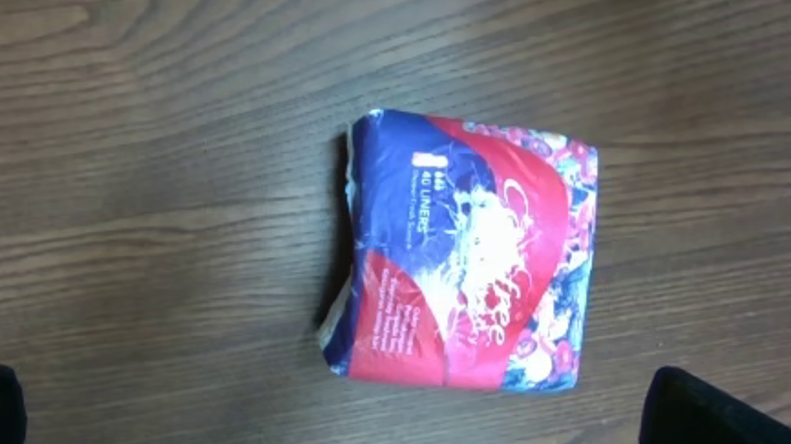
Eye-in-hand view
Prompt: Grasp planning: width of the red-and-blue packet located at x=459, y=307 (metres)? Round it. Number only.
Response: 0.12

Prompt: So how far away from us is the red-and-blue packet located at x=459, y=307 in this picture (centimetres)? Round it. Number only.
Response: 28

